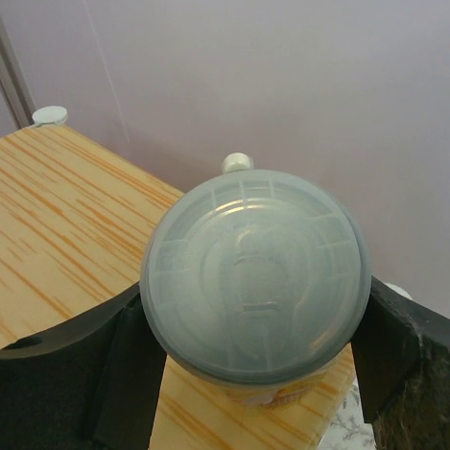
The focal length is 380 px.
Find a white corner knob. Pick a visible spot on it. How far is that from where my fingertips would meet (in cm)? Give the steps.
Where the fingertips would meet: at (260, 271), depth ≈ 14.9 cm
White corner knob: at (51, 114), depth ≈ 40.9 cm
Ahead = object depth - fingertip depth = 40.9 - 14.9 = 26.0 cm
Right of the fingertips ≈ -23.1 cm
Down from the fingertips ≈ -13.9 cm
Straight-line distance = √(ahead² + right² + down²) = √(26.0² + (-23.1)² + (-13.9)²) = 37.5 cm
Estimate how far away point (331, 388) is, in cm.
22.2
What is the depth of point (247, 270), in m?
0.10
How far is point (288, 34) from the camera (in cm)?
31.1
